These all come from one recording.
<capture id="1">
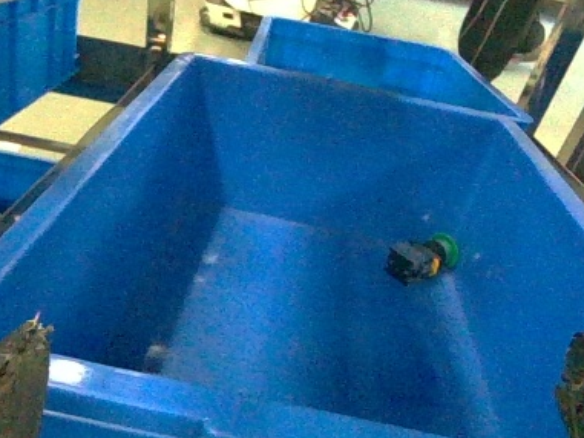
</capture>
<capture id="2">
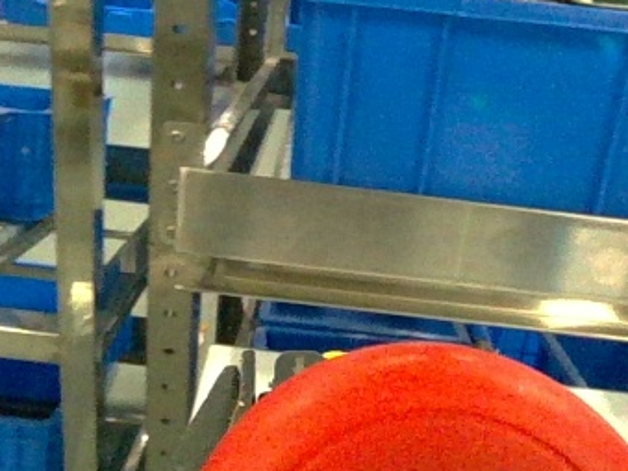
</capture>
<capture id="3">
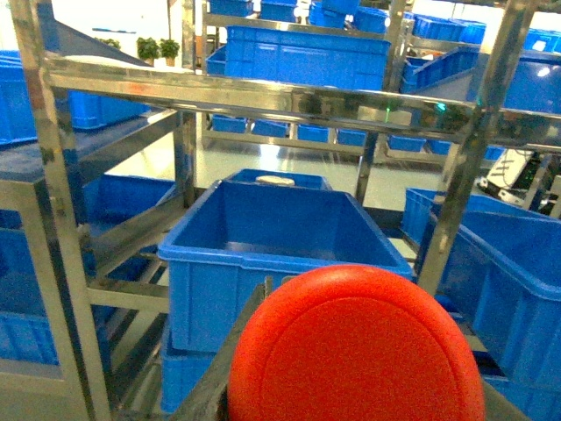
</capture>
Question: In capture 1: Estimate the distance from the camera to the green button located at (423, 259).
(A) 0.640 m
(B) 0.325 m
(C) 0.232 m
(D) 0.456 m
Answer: A

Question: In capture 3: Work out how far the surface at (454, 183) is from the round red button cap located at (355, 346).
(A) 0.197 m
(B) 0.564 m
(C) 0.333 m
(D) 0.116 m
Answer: B

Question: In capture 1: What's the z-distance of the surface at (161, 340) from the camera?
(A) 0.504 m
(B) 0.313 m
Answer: A

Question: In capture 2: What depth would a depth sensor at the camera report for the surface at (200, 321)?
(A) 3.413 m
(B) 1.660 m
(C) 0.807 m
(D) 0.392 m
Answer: C

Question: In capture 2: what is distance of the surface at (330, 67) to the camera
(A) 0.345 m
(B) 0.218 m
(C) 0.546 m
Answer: C

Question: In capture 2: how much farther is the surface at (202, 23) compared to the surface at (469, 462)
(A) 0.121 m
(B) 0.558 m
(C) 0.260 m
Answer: B

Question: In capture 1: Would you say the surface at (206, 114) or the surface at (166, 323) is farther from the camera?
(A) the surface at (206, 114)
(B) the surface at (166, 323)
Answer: A

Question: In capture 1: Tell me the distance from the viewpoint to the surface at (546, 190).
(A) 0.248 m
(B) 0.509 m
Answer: B

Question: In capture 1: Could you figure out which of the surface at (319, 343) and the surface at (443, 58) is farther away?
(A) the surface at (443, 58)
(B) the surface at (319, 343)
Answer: A

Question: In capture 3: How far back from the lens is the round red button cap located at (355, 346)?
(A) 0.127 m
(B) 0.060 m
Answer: B

